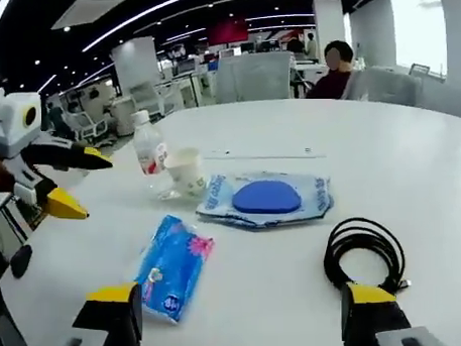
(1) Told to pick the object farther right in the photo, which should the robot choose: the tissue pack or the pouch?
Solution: the pouch
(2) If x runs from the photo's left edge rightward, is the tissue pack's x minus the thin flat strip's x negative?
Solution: yes
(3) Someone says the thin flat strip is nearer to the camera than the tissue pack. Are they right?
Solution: no
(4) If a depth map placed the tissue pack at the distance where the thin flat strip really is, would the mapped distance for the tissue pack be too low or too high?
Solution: too high
